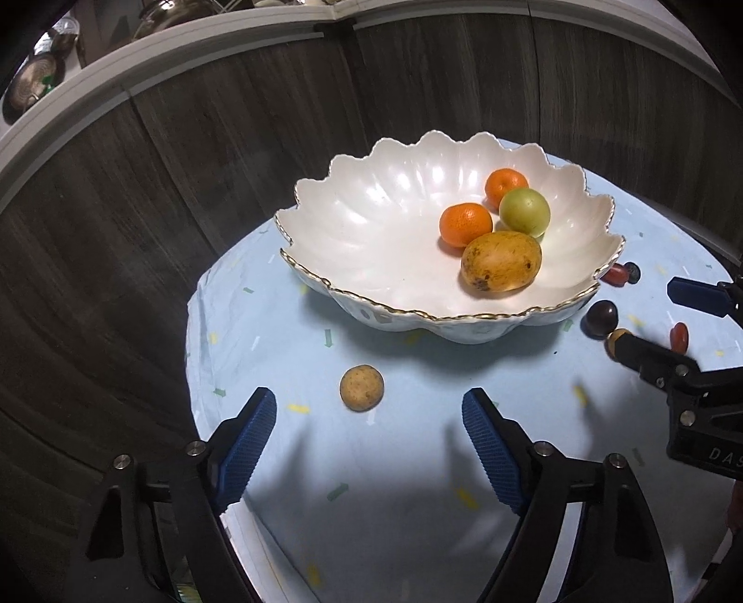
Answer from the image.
[request] Explaining to a person looking back at the camera: is the tan longan on their right or left relative to the mango?
[reply] Right
[request] Trading the positions of the tan longan and the mango, which of them, the tan longan or the mango, moves to the right?
[reply] The tan longan
